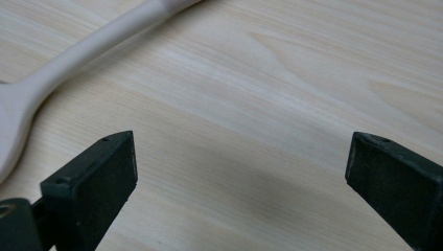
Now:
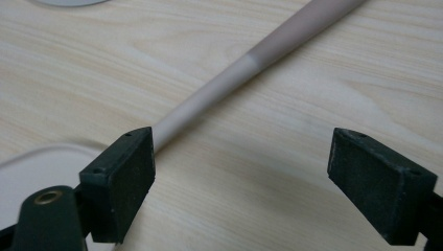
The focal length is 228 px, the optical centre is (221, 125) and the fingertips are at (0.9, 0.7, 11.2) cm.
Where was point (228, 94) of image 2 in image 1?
[140, 39]
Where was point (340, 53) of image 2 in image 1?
[247, 9]
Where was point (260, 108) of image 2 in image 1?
[170, 52]
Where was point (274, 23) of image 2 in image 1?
out of view
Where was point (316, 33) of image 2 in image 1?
out of view
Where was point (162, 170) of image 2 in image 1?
[65, 107]
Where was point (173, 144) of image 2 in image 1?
[78, 82]
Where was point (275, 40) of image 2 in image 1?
out of view
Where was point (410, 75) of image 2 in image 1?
[303, 32]
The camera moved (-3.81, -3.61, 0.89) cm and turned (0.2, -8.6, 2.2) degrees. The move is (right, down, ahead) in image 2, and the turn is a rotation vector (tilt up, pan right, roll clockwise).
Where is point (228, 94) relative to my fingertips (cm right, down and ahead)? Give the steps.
In image 1: (140, 39)
Lens distortion: small
Without the rotation = (140, 39) rotated by (-0.2, 8.6, -2.2) degrees = (174, 46)
Shift in x = 174 − 228 = -54 px
Pixels from centre = 174 − 221 = -47 px
Depth = (focal length × move right − pixels from centre × move ahead) ÷ shift = (228 × (-3.81) − (-47) × 0.89) ÷ (-54) = (-868.68 − (-41.83)) ÷ (-54) = -826.85 ÷ (-54) = 15.3 cm
Right of the camera = (x − centre x) × depth ÷ focal length = (228 − 221) × 15.3 ÷ 228 = 0.5 cm
Down from the camera = (y − centre y) × depth ÷ focal length = (94 − 125) × 15.3 ÷ 228 = -2.1 cm
Offset = (right, down, depth) − fingertips = (0.5, -2.1, 15.3) − (0.9, 0.7, 11.2) = (-0.4, -2.8, 4.1) cm
Between the fingers? no
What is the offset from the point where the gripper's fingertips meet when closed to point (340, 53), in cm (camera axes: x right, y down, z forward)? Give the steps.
In image 1: (247, 9)
Lens distortion: small
Without the rotation = (247, 9) rotated by (-0.2, 8.6, -2.2) degrees = (278, 5)
Shift in x = 278 − 340 = -62 px
Pixels from centre = 278 − 221 = 57 px
Depth = (focal length × move right − pixels from centre × move ahead) ÷ shift = (228 × (-3.81) − 57 × 0.89) ÷ (-62) = (-868.68 − 50.73) ÷ (-62) = -919.41 ÷ (-62) = 14.8 cm
Right of the camera = (x − centre x) × depth ÷ focal length = (340 − 221) × 14.8 ÷ 228 = 7.7 cm
Down from the camera = (y − centre y) × depth ÷ focal length = (53 − 125) × 14.8 ÷ 228 = -4.7 cm
Offset = (right, down, depth) − fingertips = (7.7, -4.7, 14.8) − (0.9, 0.7, 11.2) = (6.8, -5.4, 3.6) cm
Between the fingers? no
